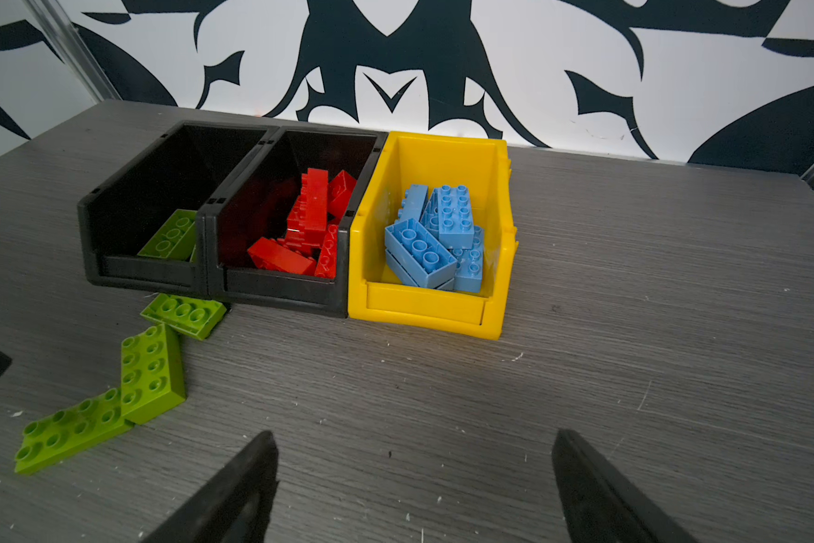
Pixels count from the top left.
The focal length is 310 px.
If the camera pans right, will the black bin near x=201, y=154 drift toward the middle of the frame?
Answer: no
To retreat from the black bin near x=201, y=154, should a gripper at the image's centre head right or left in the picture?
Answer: right
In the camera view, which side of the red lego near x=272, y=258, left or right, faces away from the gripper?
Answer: left
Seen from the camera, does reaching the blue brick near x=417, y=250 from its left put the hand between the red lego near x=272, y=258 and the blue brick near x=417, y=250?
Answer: yes
